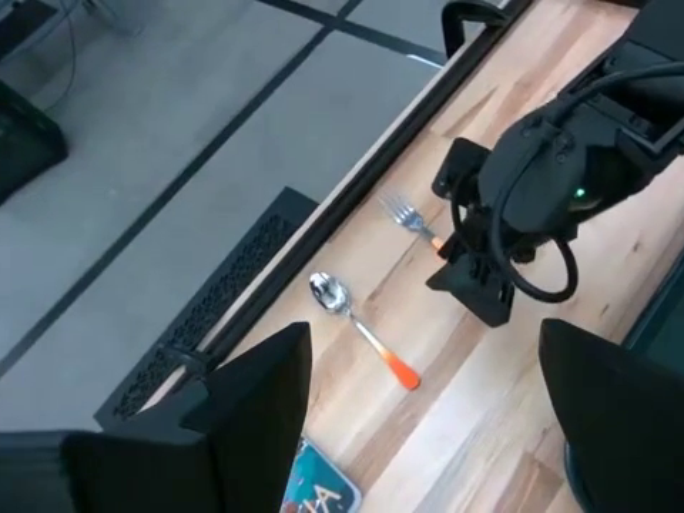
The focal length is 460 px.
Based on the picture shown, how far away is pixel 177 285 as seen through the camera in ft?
5.917

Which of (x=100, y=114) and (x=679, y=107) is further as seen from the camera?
(x=100, y=114)

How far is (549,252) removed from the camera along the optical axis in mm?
480

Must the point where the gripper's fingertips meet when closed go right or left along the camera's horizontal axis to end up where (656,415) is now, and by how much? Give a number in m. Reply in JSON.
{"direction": "right", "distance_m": 0.026}

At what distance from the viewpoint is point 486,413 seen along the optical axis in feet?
1.413

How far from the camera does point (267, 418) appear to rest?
7.9 centimetres

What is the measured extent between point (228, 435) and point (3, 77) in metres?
3.818

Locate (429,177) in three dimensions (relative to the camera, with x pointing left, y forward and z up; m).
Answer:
(-0.112, 0.579, 0.100)

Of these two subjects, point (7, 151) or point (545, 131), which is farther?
point (7, 151)

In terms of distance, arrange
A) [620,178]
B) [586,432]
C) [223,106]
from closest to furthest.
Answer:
1. [586,432]
2. [620,178]
3. [223,106]

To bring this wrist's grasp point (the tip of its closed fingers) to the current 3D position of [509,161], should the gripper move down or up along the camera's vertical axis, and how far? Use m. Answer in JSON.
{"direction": "up", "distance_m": 0.079}

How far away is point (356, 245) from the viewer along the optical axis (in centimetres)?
57.0

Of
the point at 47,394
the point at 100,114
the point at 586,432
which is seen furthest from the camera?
the point at 100,114

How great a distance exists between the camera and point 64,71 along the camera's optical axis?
2.855 m

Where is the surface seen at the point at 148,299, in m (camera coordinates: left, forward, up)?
(0.728, 1.817, -0.166)

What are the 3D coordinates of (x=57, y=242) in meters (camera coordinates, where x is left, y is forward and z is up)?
(1.260, 2.161, 0.060)

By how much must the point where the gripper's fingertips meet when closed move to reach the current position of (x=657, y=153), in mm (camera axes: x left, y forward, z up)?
(-168, 150, 82)

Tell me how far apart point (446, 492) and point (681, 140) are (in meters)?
0.343

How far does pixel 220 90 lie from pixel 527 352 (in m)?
2.188

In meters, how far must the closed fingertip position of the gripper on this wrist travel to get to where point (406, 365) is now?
0.387

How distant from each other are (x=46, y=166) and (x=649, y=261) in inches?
106.58

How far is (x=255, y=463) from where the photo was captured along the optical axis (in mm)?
74

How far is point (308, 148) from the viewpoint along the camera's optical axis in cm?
190.1

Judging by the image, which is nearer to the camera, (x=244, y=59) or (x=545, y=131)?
(x=545, y=131)

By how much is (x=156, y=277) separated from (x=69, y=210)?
723 mm

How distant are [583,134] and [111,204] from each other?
224.1 centimetres

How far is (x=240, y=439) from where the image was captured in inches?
2.69
